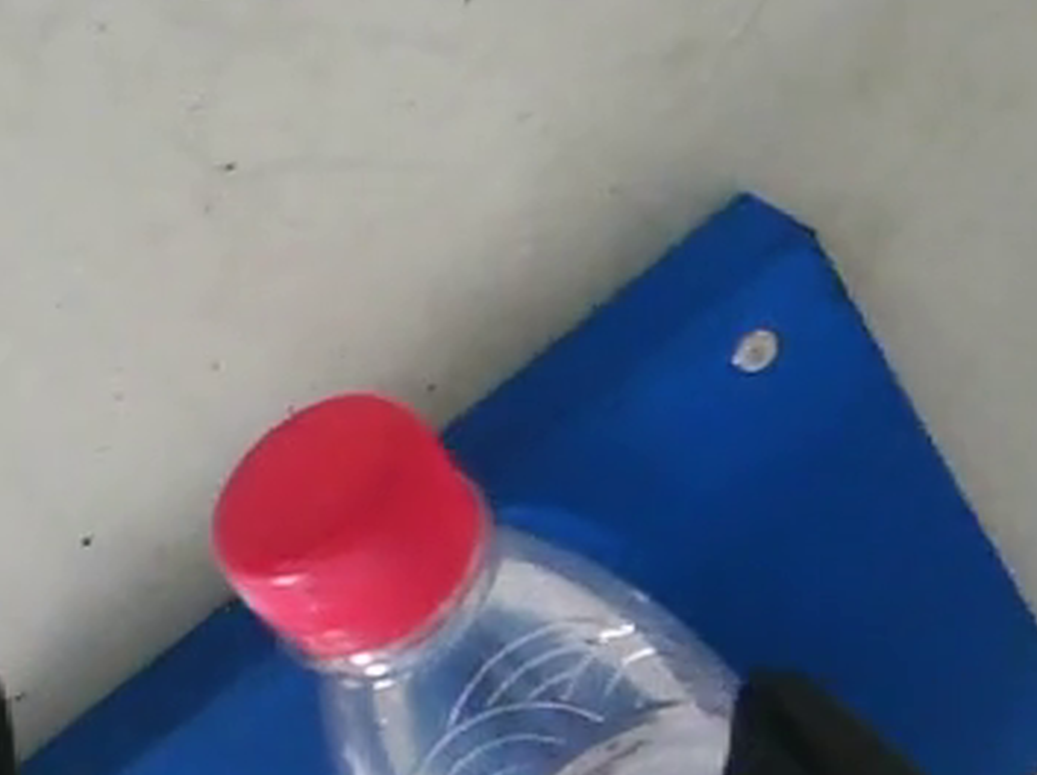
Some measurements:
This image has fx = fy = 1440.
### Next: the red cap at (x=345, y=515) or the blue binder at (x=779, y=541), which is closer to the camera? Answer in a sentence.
Of the red cap at (x=345, y=515) and the blue binder at (x=779, y=541), nearest the camera position is the red cap.

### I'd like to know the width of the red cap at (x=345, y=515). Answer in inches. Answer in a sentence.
The true width of the red cap at (x=345, y=515) is 1.2 inches.

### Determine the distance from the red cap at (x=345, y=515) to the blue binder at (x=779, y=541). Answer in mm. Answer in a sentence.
A straight line from the red cap at (x=345, y=515) to the blue binder at (x=779, y=541) would be 111 millimeters long.

